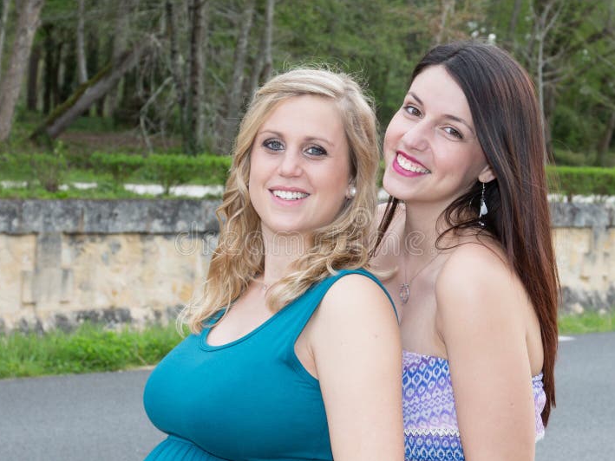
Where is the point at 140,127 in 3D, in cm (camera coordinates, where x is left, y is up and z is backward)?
(464, 285, -2473)

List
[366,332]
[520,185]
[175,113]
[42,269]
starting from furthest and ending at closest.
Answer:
[175,113] → [42,269] → [520,185] → [366,332]

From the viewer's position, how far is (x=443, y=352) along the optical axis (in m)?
2.64

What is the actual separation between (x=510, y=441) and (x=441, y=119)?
0.97 m

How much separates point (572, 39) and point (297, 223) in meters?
32.5

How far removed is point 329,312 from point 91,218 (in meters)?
6.60

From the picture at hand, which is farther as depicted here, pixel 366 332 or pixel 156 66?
pixel 156 66

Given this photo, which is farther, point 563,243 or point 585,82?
point 585,82

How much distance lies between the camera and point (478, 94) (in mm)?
2630

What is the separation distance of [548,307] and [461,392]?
43 centimetres

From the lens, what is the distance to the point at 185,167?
10498 millimetres

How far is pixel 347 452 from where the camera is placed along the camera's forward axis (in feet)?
7.22

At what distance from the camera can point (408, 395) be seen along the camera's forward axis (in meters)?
2.72

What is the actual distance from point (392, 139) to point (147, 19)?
22.1 m

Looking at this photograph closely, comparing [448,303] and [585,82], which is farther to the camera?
[585,82]

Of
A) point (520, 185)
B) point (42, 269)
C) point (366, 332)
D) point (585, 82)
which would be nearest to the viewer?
point (366, 332)

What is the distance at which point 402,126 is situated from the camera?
287cm

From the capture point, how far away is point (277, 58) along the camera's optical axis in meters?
23.2

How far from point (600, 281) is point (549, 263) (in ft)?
31.6

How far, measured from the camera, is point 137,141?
91.3 ft

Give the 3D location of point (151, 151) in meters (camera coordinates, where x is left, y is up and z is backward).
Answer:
(3.67, 1.87, -20.99)

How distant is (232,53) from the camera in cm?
2429

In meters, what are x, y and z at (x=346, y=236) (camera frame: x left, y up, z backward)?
(-0.12, -0.02, -2.64)
